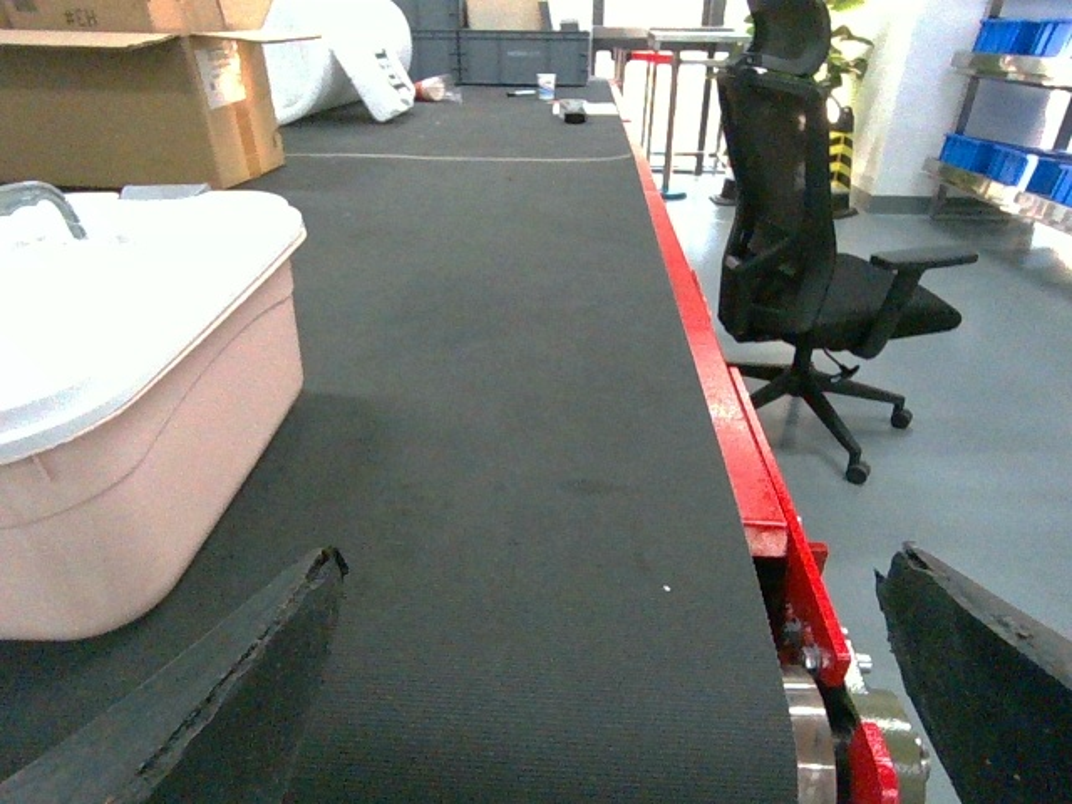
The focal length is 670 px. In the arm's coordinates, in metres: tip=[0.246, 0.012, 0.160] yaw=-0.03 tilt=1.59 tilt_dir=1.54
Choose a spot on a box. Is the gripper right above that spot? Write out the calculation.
Box: pixel (136, 486)
Where the gripper would land: below the image
Error right in the image ≈ -0.209 m
Error up in the image ≈ 0.185 m
Image right, in the arm's axes = (cos(yaw), sin(yaw)) = (cos(-0.03), sin(-0.03)) = (1.000, -0.030)
Image up, in the arm's axes = (-sin(yaw), cos(yaw)) = (0.030, 1.000)
Move = error right × image right + error up × image up = -0.209 × (1.000, -0.030) + 0.185 × (0.030, 1.000) = (-0.203, 0.191) m
Target = tip + move = (0.246, 0.012) + (-0.203, 0.191) = (0.043, 0.203) m
Distance to move = √((-0.203)² + 0.191²) = 0.279 m
Lined up (within 0.02 m)? 0.279 ≥ 0.02, so no
